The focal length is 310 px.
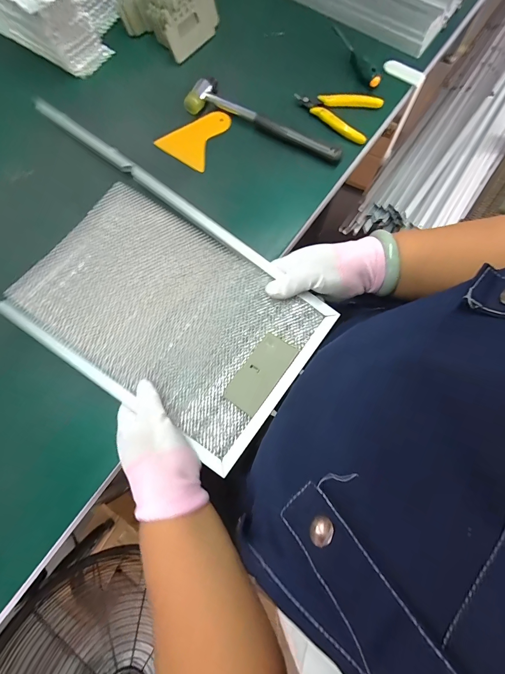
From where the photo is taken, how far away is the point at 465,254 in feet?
1.017

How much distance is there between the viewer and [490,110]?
2.008 ft

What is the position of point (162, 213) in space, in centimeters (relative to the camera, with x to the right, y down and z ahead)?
(-11.5, -15.8, 40.0)

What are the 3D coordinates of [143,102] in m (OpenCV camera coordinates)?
(-0.177, -0.379, 0.506)

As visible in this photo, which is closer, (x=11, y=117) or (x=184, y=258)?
(x=184, y=258)

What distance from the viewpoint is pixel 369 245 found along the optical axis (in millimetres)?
330

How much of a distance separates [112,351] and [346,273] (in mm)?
272

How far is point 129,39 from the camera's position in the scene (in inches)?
19.93

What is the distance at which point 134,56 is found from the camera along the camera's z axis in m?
0.506

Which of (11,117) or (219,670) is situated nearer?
(219,670)

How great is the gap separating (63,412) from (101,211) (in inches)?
11.02

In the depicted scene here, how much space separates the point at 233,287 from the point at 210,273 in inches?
1.41

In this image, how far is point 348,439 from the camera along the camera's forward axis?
0.194 m

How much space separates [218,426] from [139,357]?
11.9 cm

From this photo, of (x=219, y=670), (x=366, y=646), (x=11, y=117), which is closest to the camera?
(x=366, y=646)

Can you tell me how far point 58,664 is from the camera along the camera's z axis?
539mm

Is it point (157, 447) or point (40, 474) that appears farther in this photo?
point (40, 474)

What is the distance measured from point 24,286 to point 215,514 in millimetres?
344

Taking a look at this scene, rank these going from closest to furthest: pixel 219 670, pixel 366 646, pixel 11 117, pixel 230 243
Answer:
pixel 366 646, pixel 219 670, pixel 230 243, pixel 11 117

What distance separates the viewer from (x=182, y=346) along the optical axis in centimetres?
35.6

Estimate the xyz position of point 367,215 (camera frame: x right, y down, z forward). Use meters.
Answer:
(0.224, -0.236, 0.609)

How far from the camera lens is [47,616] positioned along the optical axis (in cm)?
57.9

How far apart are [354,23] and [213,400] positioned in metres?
0.618
